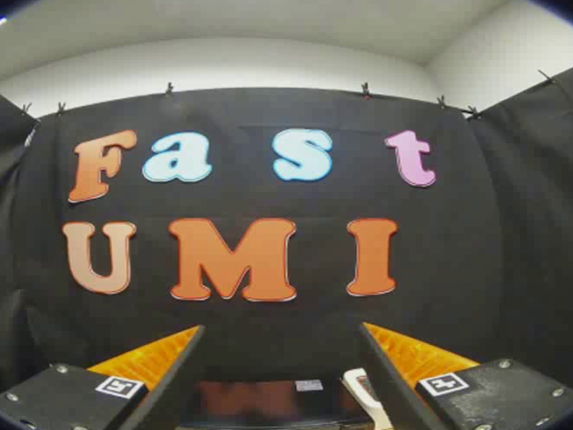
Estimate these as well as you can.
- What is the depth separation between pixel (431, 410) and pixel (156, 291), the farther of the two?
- 67.5 centimeters
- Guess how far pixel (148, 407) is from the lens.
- 6.1 centimeters
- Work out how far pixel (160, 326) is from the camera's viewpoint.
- 71.2 centimeters
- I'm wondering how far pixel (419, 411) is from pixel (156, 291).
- 81.2 centimeters
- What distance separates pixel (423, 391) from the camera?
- 6.7 centimeters
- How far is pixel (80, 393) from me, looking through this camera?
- 5.3 centimeters
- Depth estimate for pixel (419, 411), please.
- 5.9 centimeters
